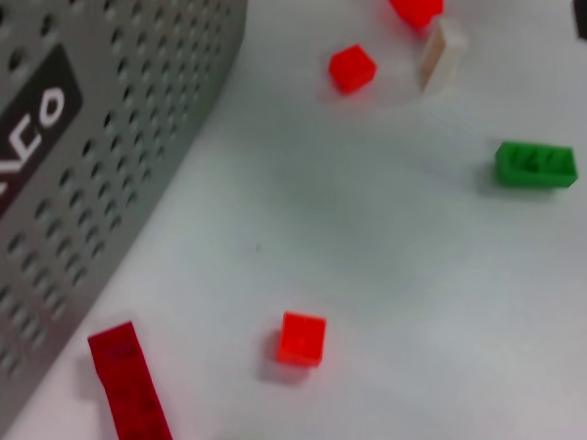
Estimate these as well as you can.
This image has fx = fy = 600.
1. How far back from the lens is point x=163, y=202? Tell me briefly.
Maybe 9.6 inches.
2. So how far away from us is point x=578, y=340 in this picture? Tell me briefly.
It's about 9.3 inches away.
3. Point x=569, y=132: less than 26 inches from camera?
Yes.
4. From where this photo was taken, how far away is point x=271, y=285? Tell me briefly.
9.1 inches.
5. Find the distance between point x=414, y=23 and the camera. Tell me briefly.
Maybe 11.9 inches.
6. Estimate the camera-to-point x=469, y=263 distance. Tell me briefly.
Depth: 9.7 inches.
